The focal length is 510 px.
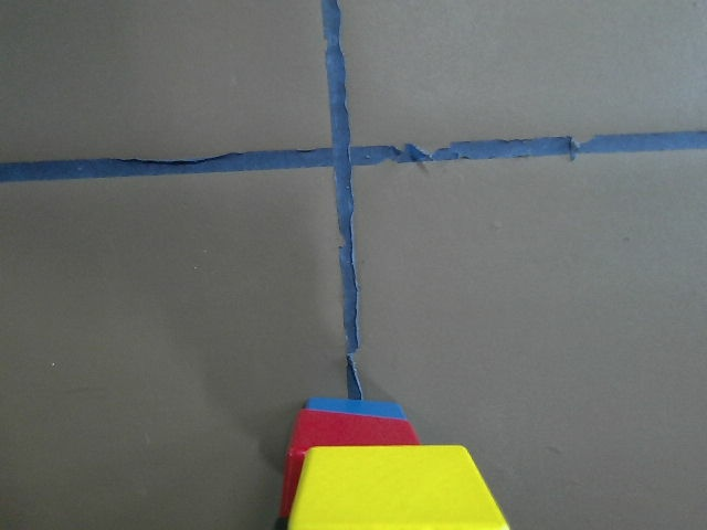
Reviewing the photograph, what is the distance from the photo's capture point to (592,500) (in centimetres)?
28.6

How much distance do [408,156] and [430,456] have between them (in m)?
0.164

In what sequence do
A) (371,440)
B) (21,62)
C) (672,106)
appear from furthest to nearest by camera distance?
(672,106) → (21,62) → (371,440)

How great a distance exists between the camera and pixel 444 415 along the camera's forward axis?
281 mm

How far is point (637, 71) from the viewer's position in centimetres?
28.4

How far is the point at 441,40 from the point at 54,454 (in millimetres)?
301

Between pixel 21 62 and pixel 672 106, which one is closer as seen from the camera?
pixel 21 62

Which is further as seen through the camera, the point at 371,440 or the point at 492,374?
the point at 492,374

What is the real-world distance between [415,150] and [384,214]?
3.8 cm

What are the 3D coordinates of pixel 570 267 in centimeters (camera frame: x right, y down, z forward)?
(11.9, 0.0, 28.4)

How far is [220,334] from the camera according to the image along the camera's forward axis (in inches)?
10.74

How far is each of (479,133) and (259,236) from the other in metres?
0.132

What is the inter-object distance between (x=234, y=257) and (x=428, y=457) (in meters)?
0.152

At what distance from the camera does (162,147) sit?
26.9cm

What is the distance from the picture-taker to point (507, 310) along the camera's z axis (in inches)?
11.11

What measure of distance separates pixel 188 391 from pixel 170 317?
0.040 metres

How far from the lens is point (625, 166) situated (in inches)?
11.20

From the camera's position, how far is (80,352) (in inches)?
10.57

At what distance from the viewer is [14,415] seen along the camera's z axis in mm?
267

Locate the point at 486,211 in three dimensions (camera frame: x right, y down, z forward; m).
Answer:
(0.072, -0.031, 0.280)

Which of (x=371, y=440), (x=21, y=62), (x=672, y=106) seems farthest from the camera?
(x=672, y=106)

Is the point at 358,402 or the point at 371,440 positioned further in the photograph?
the point at 358,402

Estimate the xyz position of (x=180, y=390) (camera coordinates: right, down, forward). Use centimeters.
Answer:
(-9.2, 6.5, 27.2)
